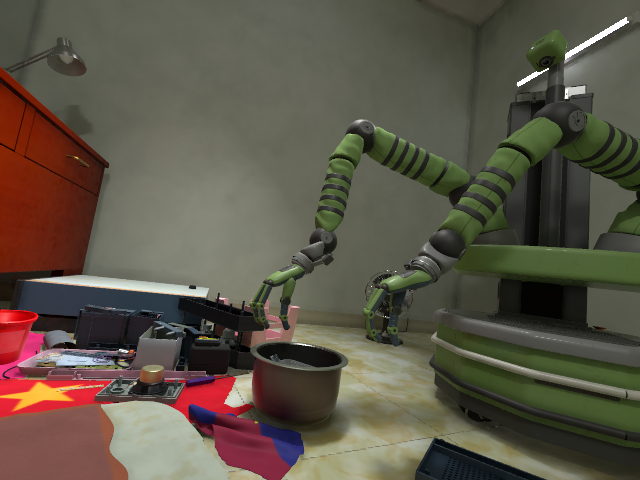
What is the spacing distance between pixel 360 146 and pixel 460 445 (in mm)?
787

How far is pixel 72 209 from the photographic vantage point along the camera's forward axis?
1332 mm

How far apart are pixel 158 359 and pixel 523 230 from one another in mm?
1215

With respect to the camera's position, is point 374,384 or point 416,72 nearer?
point 374,384

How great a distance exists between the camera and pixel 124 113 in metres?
1.713

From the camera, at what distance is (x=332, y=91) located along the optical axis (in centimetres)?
212.5

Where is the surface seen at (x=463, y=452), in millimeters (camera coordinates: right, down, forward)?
(283, 419, 602)

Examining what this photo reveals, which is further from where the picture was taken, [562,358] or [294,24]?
[294,24]

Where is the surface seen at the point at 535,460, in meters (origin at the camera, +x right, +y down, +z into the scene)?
(0.447, 0.457, 0.633)

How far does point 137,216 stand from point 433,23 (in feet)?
8.564

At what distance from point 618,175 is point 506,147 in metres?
0.313

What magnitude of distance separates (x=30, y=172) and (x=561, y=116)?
5.008ft

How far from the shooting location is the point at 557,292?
99.8 centimetres

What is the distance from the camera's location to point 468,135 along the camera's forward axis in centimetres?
247.9

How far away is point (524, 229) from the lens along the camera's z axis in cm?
106.5

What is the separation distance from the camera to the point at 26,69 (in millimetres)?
1585

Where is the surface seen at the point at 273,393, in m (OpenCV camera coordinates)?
(-0.096, 0.318, 0.633)

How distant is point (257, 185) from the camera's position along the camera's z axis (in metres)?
1.918

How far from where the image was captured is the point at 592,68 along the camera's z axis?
166.3cm

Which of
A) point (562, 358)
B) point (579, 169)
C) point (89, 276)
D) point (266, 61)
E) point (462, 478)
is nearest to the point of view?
point (462, 478)

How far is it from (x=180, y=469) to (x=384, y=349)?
119.6 centimetres

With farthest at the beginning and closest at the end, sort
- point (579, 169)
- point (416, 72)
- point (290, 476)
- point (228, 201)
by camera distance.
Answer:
point (416, 72) > point (228, 201) > point (579, 169) > point (290, 476)

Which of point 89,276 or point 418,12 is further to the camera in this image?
point 418,12
